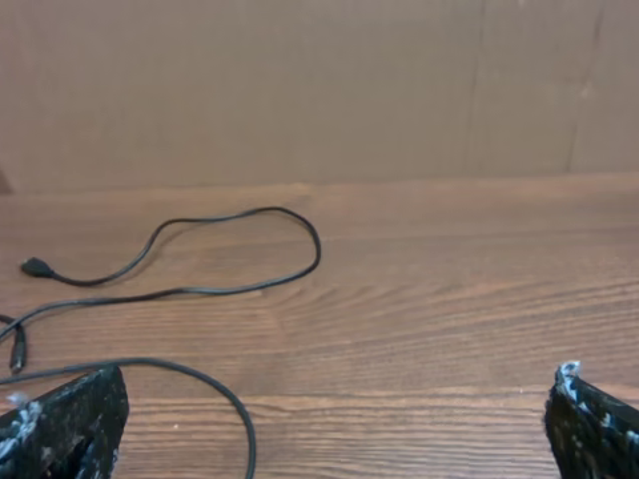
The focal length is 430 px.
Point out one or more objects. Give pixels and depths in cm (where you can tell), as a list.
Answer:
- brown cardboard wall [354, 80]: 55.8 cm
- strands [181, 292]

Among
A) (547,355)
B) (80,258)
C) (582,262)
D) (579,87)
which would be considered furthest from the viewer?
(579,87)

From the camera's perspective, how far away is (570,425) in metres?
0.083

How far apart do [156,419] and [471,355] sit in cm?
22.8

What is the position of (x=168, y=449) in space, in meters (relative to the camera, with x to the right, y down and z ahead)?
(-0.095, 0.132, 0.275)

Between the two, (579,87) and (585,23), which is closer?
(585,23)

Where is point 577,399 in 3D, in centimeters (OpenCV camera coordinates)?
(5.0, 3.1, 8.1)

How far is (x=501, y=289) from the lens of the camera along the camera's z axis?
384 mm

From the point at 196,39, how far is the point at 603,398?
0.584 meters

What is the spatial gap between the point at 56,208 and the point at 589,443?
0.685 meters

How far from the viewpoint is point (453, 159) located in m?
0.602

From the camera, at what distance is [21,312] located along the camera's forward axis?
0.414 m

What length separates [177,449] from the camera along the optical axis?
10.82 inches

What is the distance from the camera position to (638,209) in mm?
490

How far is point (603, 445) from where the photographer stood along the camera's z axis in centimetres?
7.3

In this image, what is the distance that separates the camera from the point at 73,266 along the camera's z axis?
47.5 centimetres

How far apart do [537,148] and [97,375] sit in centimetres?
62.9

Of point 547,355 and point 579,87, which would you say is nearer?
point 547,355
